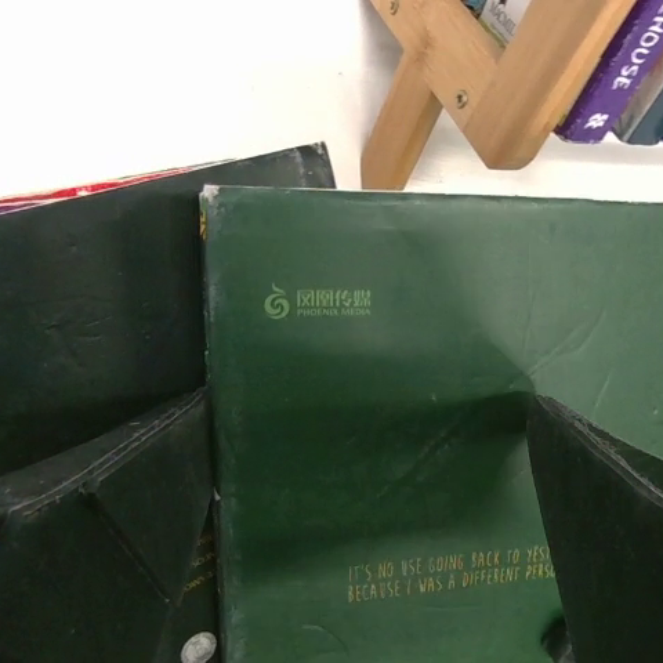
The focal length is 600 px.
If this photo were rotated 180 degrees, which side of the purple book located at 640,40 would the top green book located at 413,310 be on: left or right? right
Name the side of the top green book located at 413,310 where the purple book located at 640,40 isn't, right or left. left
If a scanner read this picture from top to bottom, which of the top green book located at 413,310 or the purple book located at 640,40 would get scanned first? the purple book
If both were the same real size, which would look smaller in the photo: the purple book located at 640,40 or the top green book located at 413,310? the purple book
